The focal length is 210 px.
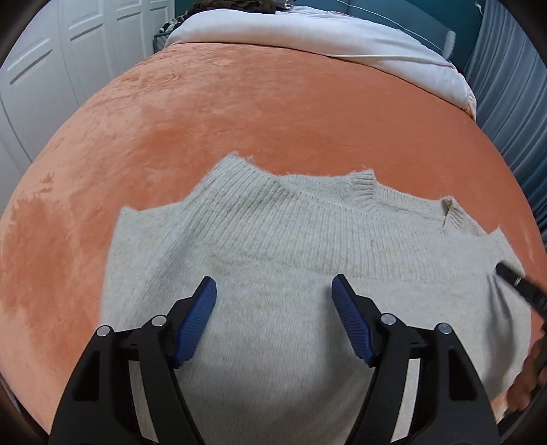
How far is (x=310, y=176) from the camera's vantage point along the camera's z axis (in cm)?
19.3

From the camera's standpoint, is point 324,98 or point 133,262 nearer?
point 133,262

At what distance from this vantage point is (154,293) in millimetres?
107

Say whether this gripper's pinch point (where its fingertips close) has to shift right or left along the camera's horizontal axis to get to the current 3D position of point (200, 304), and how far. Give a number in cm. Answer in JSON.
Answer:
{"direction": "left", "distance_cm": 3.5}

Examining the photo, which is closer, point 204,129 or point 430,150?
point 204,129

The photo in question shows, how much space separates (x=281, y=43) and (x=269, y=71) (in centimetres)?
36.0

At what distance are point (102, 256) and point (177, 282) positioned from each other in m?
0.092

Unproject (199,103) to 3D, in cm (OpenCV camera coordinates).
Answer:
(-11.7, -18.7, 27.6)

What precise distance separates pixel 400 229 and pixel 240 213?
0.142m

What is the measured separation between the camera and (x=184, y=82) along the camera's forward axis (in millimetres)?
318

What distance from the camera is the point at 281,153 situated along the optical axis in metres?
0.232

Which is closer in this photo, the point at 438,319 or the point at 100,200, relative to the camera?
the point at 438,319

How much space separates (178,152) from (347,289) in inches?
8.54

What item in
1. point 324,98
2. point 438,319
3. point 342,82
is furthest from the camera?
point 342,82

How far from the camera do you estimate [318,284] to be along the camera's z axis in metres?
0.129

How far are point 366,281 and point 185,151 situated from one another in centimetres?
22.0

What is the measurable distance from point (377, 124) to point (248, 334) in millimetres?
378

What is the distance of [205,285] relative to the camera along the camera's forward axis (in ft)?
0.340

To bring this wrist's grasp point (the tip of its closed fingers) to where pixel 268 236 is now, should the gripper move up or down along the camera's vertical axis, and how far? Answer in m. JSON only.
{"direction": "up", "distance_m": 0.026}

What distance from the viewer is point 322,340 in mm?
107

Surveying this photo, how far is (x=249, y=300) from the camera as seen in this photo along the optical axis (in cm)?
12.0

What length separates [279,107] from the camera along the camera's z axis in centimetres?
29.1

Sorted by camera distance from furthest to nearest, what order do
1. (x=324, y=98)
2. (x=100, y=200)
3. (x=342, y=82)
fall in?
1. (x=342, y=82)
2. (x=324, y=98)
3. (x=100, y=200)

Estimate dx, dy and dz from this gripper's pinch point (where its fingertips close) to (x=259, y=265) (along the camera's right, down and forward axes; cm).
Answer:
(-0.8, -0.7, 0.1)

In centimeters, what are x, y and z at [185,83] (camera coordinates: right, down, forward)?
(-17.3, -27.2, 31.8)

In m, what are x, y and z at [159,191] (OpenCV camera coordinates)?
(-0.110, -0.030, 0.181)

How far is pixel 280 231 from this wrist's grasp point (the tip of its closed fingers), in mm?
33
